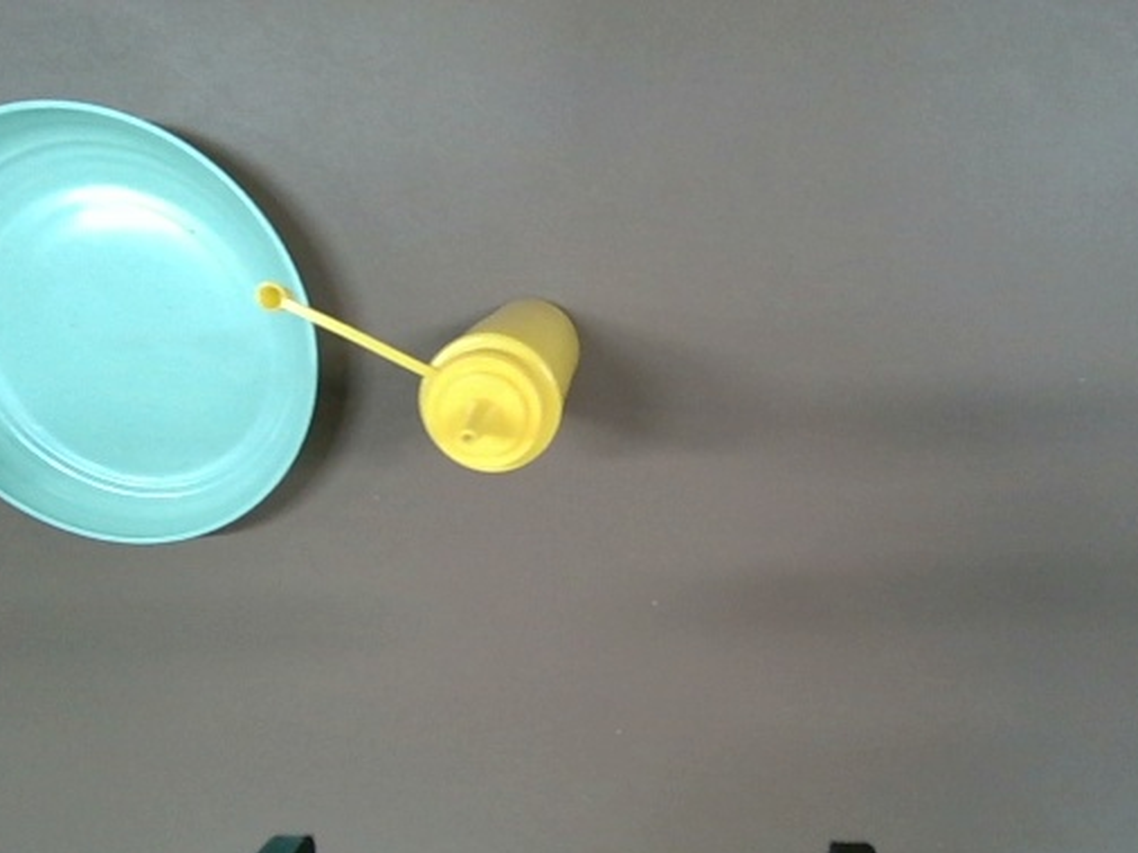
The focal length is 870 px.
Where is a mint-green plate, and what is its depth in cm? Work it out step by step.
Pixel: (104, 372)
Edge pixels: (114, 113), (114, 539)
Apparent size = 539 − 113 = 426 px
Real size ≈ 19.5 cm
Depth = focal length × real size ÷ apparent size = 870 × 19.5 ÷ 426 = 39.8 cm
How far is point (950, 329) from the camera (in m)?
0.42
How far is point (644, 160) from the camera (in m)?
0.39
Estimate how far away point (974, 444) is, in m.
0.44
